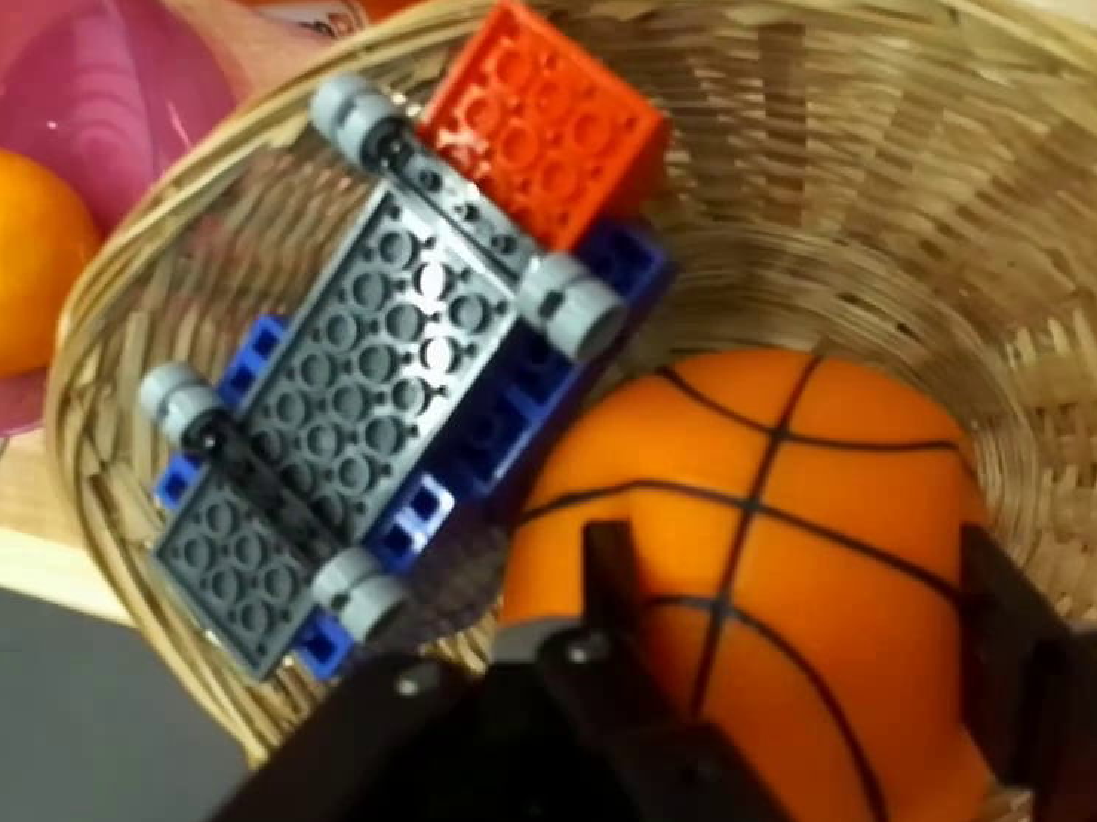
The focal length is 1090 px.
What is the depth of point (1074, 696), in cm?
11.9
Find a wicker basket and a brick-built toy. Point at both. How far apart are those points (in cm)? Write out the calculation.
Wicker basket: at (977, 209), depth ≈ 17.4 cm
Brick-built toy: at (377, 419), depth ≈ 15.9 cm
Offset in the image plane ≈ 9.9 cm
Depth offset = 17.4 - 15.9 = 1.5 cm
Distance = sqrt(offset in the image plane^2 + depth offset^2) = sqrt(9.9^2 + 1.5^2) = 10.0 cm
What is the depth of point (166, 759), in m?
1.593
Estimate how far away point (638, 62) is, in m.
0.166
